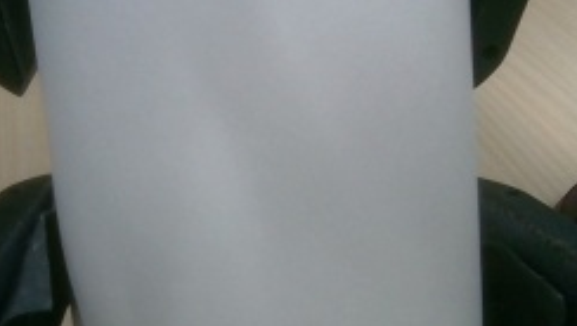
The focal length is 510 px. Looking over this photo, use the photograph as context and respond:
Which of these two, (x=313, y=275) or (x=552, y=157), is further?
(x=552, y=157)

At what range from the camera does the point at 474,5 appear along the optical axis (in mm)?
90

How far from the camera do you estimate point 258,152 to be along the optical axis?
54 millimetres

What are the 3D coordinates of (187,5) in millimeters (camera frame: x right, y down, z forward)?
(-10, -16, 51)

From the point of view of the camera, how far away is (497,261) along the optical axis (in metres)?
0.080

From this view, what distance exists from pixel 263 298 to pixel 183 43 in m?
0.028

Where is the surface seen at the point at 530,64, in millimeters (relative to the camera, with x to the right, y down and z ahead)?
(134, -55, 312)

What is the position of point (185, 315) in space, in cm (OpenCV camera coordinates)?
(-1.1, 1.7, 5.6)

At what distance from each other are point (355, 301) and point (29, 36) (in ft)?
0.228

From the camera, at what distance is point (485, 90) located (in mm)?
285

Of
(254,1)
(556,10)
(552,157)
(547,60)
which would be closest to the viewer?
(254,1)

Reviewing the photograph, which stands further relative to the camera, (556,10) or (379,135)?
(556,10)

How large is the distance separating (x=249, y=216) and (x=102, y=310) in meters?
0.023

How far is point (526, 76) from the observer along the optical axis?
0.302 metres

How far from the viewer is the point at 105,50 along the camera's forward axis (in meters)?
0.053

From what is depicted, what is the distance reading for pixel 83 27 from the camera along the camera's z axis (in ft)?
0.176

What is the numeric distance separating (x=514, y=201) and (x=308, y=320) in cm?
4.4

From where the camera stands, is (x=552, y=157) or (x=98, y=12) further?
(x=552, y=157)

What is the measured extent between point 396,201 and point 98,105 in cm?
3.4

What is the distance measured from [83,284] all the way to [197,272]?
1.7 centimetres

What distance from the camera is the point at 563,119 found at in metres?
0.281

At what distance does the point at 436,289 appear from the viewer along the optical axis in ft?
0.204

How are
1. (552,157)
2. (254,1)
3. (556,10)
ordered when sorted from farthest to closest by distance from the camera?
(556,10), (552,157), (254,1)
